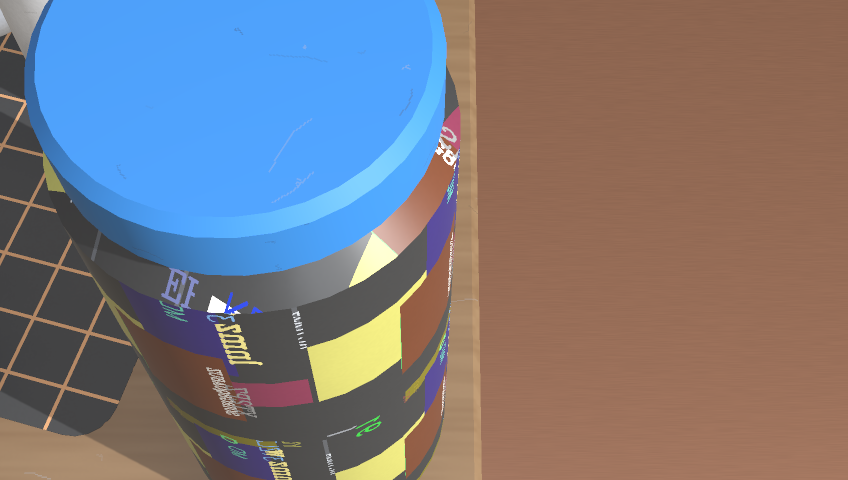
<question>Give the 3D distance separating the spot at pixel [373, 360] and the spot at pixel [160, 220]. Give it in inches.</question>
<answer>2</answer>
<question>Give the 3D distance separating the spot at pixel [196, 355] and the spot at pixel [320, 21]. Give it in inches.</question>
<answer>2</answer>
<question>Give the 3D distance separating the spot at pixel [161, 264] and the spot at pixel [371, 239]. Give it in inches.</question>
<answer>1</answer>
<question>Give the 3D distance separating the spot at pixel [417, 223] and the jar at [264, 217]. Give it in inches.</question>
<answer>1</answer>
